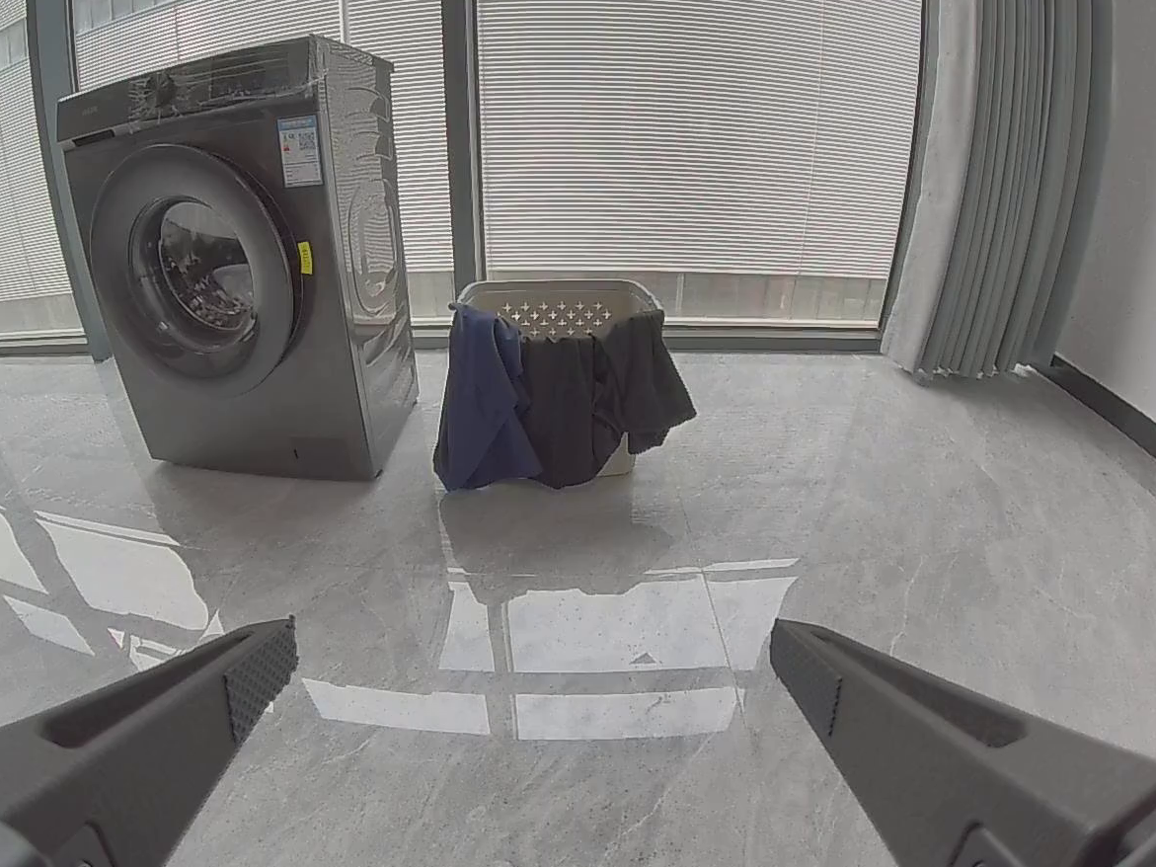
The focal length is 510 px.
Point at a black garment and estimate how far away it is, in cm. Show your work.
Position in the image: (613, 386)
Edge pixels: (522, 420), (678, 374)
Span in pixels = sqrt((678 - 522)^2 + (420 - 374)^2) = 163 px
Real span ≈ 29.1 cm
Distance = focal length * real span / span in pixels = 510 * 29.1 / 163 = 91.0 cm
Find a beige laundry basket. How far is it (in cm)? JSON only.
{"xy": [548, 307], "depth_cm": 112.6}
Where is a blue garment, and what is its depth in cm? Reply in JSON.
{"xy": [482, 444], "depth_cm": 89.8}
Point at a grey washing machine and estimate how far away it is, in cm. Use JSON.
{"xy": [232, 181], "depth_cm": 72.2}
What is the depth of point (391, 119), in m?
1.048
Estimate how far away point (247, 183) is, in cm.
72.3
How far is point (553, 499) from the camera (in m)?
0.988
